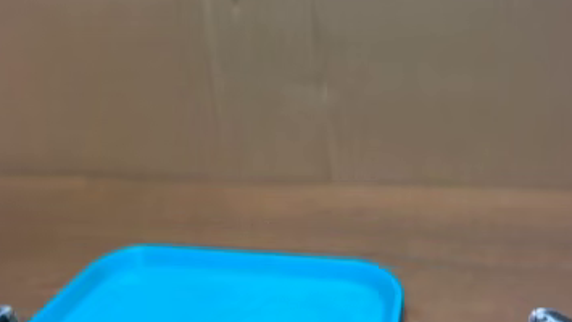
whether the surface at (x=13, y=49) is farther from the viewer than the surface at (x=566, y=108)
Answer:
Yes.
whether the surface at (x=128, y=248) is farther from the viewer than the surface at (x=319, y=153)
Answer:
No.
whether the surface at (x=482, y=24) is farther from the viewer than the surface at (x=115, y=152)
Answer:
No.
